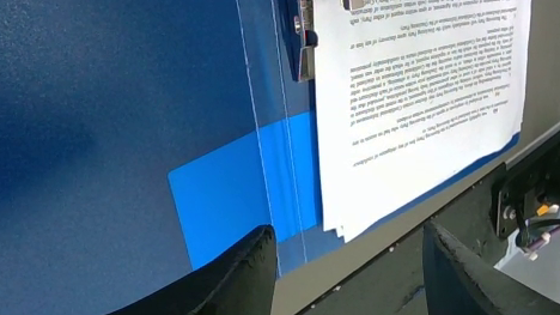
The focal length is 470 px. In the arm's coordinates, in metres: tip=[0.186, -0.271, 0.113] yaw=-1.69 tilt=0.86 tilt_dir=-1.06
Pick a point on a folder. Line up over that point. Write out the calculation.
Folder: pixel (89, 90)
Going straight down, the gripper lands at: (206, 157)
Error right in the picture ≈ -0.043 m
Error up in the picture ≈ 0.038 m
Picture right, in the arm's axes = (cos(yaw), sin(yaw)) = (cos(-1.69), sin(-1.69)) = (-0.119, -0.993)
Picture up, in the arm's axes = (-sin(yaw), cos(yaw)) = (0.993, -0.119)
Move = error right × picture right + error up × picture up = -0.043 × (-0.119, -0.993) + 0.038 × (0.993, -0.119) = (0.043, 0.038) m
Target = tip + move = (0.186, -0.271) + (0.043, 0.038) = (0.229, -0.233) m
Length of the move = √(0.043² + 0.038²) = 0.057 m
Lined up before the move (within 0.02 m)? 0.057 ≥ 0.02, so no
